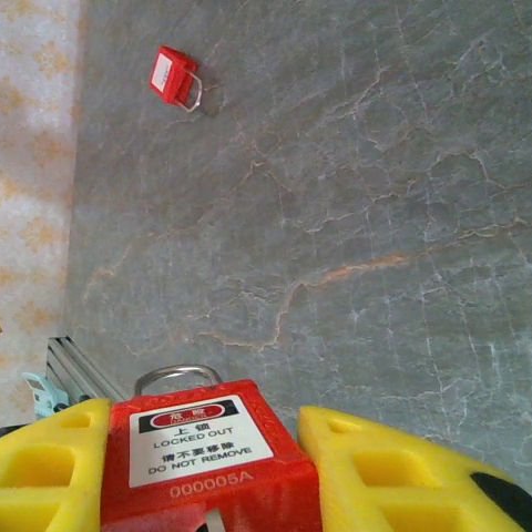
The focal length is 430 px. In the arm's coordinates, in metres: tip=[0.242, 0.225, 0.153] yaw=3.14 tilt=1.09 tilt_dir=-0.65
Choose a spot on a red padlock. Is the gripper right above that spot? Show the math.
Red padlock: pixel (212, 449)
Where the gripper would land: (217, 425)
Gap right in the picture ~ 0.009 m
Gap up in the picture ~ -0.001 m
Picture right, in the arm's axes = (cos(yaw), sin(yaw)) = (cos(3.14), sin(3.14)) = (-1.000, 0.002)
Picture up, in the arm's axes = (-sin(yaw), cos(yaw)) = (-0.002, -1.000)
Move = gap right * picture right + gap up * picture up = 0.009 * (-1.000, 0.002) + (-0.001) * (-0.002, -1.000) = (-0.009, 0.001) m
New position = tip + move = (0.242, 0.225) + (-0.009, 0.001) = (0.233, 0.226) m
Distance to move = sqrt((-0.009)**2 + 0.001**2) = 0.009 m
Lined up (within 0.02 m)? 0.009 < 0.02, so yes
